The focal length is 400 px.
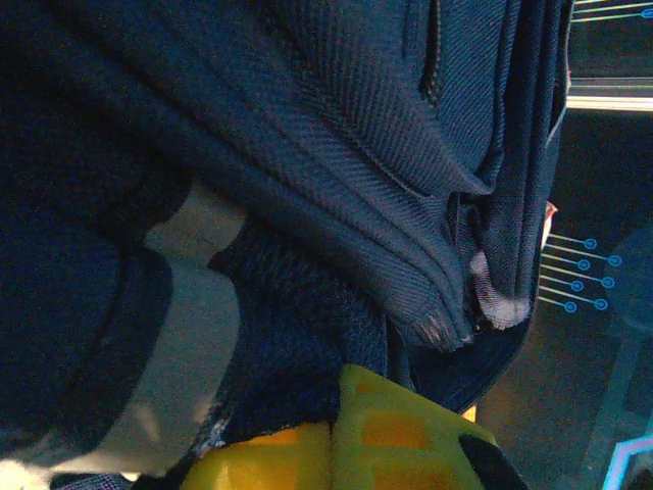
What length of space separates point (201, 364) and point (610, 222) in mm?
770

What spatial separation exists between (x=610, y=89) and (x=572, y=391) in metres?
0.502

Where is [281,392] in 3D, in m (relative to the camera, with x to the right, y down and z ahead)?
(-0.007, 0.023, 0.063)

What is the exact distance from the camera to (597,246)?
65.3 cm

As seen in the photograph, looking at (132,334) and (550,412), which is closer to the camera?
(132,334)

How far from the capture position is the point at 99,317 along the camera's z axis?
48 millimetres

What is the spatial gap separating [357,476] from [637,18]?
2.301 feet

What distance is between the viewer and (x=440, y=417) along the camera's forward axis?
0.222 feet

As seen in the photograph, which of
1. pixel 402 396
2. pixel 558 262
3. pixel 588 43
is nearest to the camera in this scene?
pixel 402 396

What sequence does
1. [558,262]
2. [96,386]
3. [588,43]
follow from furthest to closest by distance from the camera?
[558,262] → [588,43] → [96,386]

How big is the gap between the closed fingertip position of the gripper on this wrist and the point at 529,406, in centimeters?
70.9

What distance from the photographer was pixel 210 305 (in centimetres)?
5.7

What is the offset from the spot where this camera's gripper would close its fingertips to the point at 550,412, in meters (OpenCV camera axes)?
(0.368, 0.243, 0.555)

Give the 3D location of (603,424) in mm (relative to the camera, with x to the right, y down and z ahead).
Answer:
(430, 278, 609)

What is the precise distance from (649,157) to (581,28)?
24.2cm

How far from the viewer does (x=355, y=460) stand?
5.6 cm

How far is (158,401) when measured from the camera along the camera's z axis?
5.1 cm

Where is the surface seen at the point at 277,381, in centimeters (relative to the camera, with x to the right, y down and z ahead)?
(-0.8, 2.2, 6.3)

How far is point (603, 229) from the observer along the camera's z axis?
653 millimetres

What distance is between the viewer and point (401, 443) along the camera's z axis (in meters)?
0.070

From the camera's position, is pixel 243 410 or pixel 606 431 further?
pixel 606 431

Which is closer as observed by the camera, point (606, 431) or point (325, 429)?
point (325, 429)

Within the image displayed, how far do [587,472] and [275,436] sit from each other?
2.492 feet

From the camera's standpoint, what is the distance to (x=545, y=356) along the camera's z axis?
26.20 inches

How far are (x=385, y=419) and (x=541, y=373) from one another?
71.5 centimetres

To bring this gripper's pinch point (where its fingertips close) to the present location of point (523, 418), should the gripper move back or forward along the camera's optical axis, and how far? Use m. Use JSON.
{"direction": "forward", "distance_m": 0.574}

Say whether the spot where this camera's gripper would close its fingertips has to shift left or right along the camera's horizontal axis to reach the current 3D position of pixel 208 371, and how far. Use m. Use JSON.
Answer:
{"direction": "left", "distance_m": 0.018}
